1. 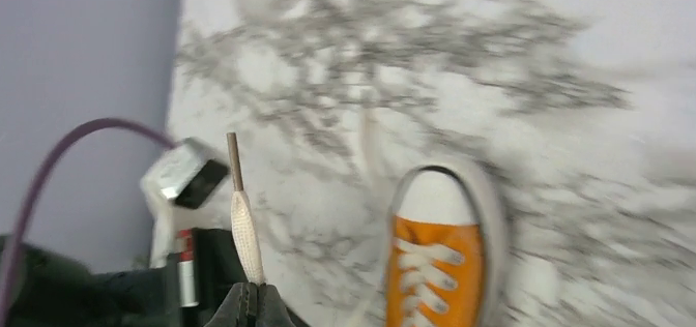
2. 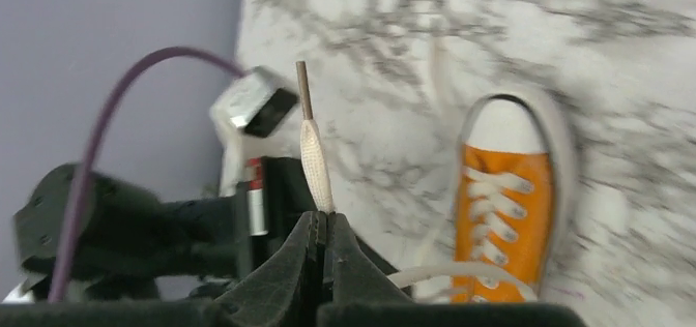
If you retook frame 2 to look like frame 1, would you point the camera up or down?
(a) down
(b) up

b

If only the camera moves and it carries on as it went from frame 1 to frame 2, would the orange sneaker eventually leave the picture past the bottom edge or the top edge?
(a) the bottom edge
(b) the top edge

b

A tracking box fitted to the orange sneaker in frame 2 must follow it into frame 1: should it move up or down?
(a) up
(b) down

b

